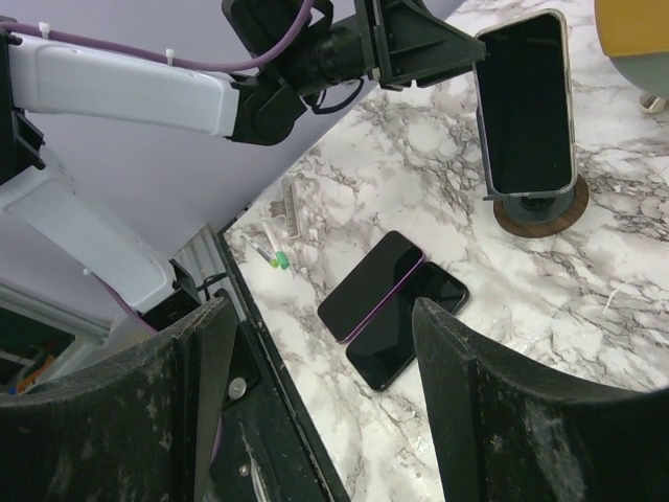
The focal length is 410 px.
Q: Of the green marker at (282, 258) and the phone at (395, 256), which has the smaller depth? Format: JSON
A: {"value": "phone"}
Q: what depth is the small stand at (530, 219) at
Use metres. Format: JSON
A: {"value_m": 0.426}
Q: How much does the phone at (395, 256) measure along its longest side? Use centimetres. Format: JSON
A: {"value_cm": 14.5}
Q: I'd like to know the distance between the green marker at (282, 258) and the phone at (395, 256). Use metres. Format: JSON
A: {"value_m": 0.199}
